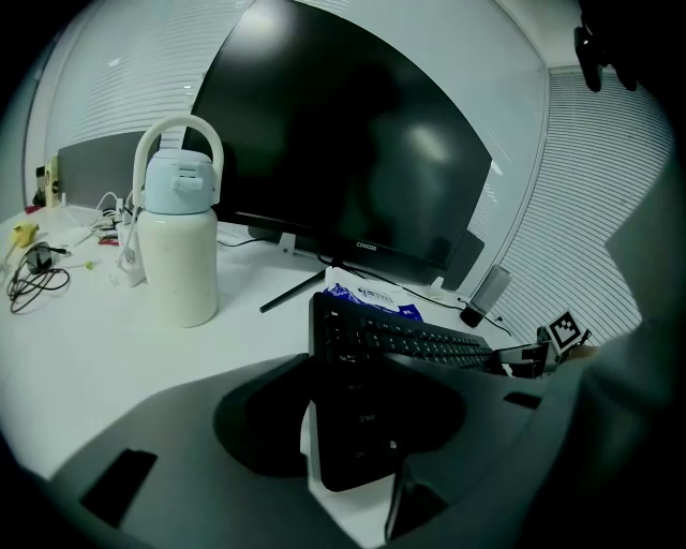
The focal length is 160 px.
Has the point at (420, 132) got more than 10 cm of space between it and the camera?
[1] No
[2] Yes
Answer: [2] Yes
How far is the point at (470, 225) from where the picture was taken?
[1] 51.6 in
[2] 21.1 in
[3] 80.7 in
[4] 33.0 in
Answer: [2] 21.1 in
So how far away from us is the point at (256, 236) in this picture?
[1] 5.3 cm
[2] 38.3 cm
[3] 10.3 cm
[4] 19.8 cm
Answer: [2] 38.3 cm
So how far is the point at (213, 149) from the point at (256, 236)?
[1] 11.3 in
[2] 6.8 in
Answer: [1] 11.3 in
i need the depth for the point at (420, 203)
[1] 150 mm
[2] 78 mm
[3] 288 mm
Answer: [3] 288 mm
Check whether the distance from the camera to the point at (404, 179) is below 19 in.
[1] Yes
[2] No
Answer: [1] Yes
